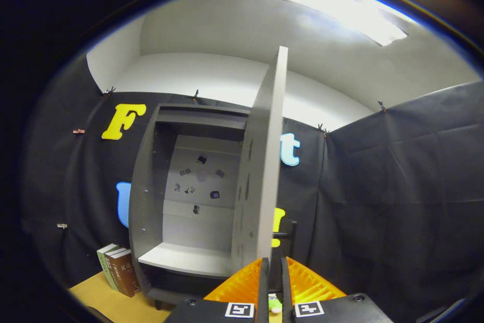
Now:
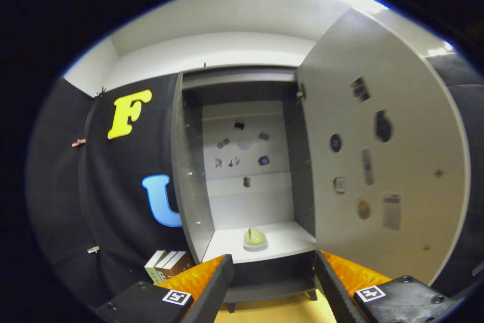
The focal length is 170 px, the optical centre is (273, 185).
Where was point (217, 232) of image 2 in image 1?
[163, 244]
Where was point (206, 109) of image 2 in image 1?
[180, 138]
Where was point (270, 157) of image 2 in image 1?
[221, 193]
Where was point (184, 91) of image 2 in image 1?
[157, 123]
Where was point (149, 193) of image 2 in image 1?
[119, 196]
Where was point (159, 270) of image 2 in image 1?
[107, 257]
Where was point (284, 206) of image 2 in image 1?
[224, 238]
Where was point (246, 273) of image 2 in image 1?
[177, 286]
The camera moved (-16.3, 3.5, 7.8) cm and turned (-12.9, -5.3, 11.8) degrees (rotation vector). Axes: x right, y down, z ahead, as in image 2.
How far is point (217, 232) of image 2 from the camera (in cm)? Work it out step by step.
Match in image 1: (163, 244)
Lens distortion: too large to triangulate
Depth ~ 63.3 cm
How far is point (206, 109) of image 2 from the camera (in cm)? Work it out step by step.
Match in image 1: (180, 138)
Lens distortion: too large to triangulate
Depth ~ 61.9 cm
